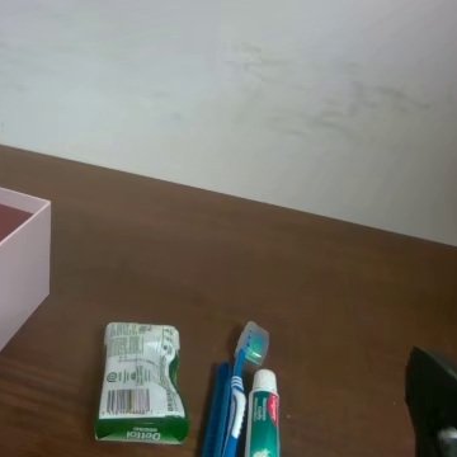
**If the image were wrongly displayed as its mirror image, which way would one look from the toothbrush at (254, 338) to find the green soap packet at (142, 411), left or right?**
Right

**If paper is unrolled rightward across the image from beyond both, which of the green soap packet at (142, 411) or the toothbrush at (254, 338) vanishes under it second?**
The toothbrush

